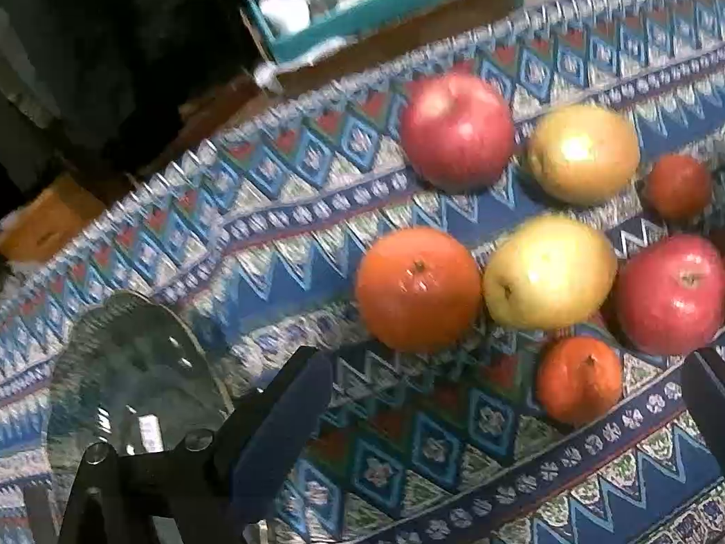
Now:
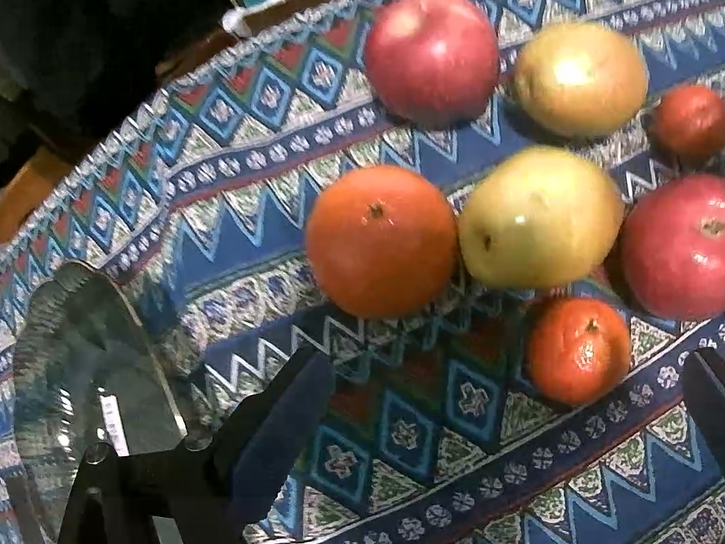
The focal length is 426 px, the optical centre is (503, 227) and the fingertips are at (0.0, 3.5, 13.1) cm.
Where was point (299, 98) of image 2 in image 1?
[339, 161]
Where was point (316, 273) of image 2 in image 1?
[362, 316]
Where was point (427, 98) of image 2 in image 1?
[456, 172]
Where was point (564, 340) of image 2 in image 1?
[568, 370]
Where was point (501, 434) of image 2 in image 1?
[514, 450]
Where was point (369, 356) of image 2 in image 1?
[404, 385]
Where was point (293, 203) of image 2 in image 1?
[337, 255]
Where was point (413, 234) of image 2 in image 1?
[446, 286]
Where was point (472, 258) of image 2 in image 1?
[494, 305]
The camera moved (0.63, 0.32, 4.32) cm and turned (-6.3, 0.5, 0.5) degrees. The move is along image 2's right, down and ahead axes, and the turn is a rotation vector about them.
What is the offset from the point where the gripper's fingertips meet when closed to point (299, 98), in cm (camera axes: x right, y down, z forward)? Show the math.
In image 1: (339, 161)
Lens distortion: too large to triangulate
Depth by eye ≈ 22.9 cm
Right of the camera ≈ -12.4 cm
Down from the camera ≈ -7.8 cm
From the fingertips = (right, down, depth) - fingertips = (-12.4, -7.8, 22.9) - (0.0, 3.5, 13.1) = (-12.4, -11.3, 9.8) cm
Would closing now pinch that exact spot? no
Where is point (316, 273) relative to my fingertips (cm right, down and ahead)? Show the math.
In image 1: (362, 316)
Lens distortion: too large to triangulate
Depth by eye ≈ 16.2 cm
Right of the camera ≈ -7.7 cm
Down from the camera ≈ 1.9 cm
From the fingertips = (right, down, depth) - fingertips = (-7.7, 1.9, 16.2) - (0.0, 3.5, 13.1) = (-7.7, -1.6, 3.1) cm
Would closing now pinch that exact spot? no
